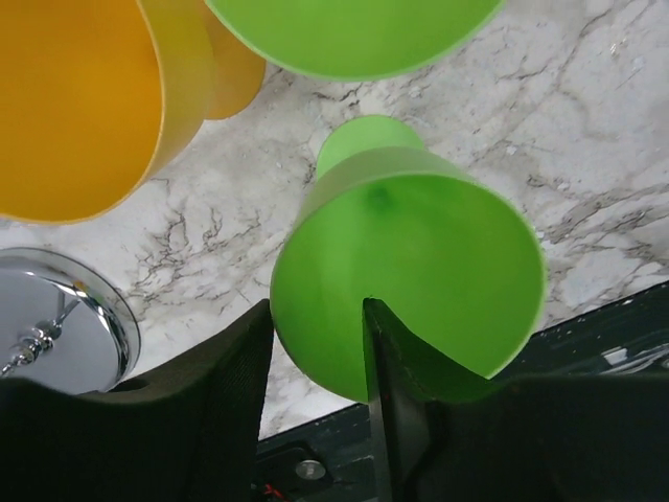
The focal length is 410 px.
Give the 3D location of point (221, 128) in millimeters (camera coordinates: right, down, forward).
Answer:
(-76, -83, 265)

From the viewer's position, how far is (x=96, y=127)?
0.16 metres

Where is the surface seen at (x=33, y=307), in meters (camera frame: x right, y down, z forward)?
(-0.242, 0.041, 0.322)

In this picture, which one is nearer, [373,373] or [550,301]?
[373,373]

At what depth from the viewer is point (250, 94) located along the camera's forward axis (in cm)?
25.2

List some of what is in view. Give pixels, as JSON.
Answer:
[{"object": "green wine glass", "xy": [418, 263]}, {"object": "orange glass", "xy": [72, 104]}]

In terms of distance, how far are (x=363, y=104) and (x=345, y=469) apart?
35.1 cm

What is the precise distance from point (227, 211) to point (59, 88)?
14.9 cm

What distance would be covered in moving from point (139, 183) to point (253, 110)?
16.4cm

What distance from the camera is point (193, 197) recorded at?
288 mm

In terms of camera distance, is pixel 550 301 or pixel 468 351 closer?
pixel 468 351

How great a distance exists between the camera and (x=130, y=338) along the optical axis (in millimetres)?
347

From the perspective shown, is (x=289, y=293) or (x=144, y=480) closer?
(x=144, y=480)

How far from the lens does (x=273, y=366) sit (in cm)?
35.9

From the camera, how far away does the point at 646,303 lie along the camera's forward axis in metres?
0.32

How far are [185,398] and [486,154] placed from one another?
25.2 cm

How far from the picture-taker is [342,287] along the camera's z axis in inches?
7.34

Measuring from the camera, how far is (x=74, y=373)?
346mm
